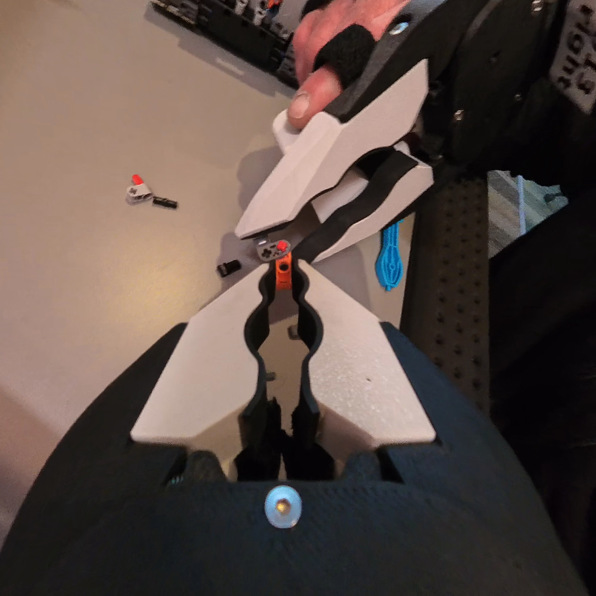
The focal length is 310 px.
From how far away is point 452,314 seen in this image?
0.967ft

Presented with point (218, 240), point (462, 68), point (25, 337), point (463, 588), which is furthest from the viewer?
point (218, 240)

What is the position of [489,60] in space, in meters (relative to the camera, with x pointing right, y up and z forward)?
(0.080, 0.101, 0.132)

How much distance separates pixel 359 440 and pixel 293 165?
10.8 cm

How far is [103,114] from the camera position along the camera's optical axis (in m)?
0.208

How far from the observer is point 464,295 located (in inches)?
12.28

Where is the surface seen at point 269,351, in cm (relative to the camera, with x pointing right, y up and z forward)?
(-2.1, -3.8, 21.8)

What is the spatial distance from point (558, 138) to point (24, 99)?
0.467 m

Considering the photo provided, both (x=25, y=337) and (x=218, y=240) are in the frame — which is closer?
(x=25, y=337)

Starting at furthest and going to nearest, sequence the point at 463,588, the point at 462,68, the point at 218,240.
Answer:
the point at 218,240
the point at 462,68
the point at 463,588

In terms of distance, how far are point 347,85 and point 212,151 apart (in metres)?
0.146

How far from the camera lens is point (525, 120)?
0.316 m

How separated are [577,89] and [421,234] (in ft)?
0.623

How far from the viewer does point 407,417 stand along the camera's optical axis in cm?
6.8

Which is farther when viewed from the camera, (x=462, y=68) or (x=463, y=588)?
(x=462, y=68)

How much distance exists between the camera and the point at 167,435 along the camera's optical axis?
63 millimetres

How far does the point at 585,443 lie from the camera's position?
0.756 feet

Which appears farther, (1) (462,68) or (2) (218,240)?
(2) (218,240)

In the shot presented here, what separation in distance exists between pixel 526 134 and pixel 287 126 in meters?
0.313

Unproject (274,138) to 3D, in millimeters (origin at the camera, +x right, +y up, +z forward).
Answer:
(-23, 146, 279)

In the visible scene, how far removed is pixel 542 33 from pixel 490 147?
0.766ft

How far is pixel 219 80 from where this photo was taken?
0.267m

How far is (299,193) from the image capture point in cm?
13.3
